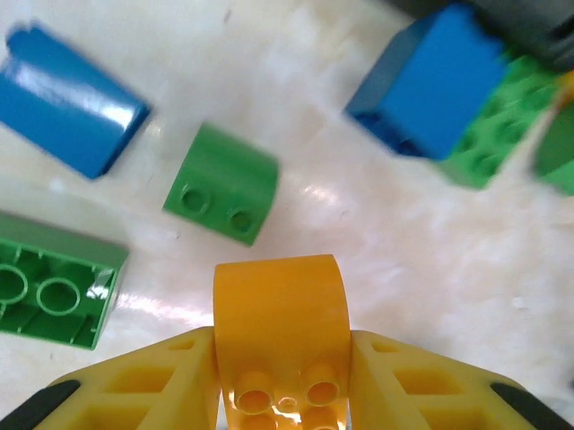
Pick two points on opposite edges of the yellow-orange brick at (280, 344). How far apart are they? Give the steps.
True span ≈ 3.2 cm
Endpoints: (215, 348), (351, 341)
Span in pixels = √((351 - 215)² + (348 - 341)²) = 136 px
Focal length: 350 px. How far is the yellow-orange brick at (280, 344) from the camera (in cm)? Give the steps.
Depth = focal length × true span / span in pixels = 350 × 3.2 / 136 = 8.2 cm
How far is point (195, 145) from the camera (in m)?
0.113
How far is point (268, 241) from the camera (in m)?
0.149
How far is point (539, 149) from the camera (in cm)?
16.3
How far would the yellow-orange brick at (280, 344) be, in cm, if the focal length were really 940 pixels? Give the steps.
Depth = focal length × true span / span in pixels = 940 × 3.2 / 136 = 22.1 cm
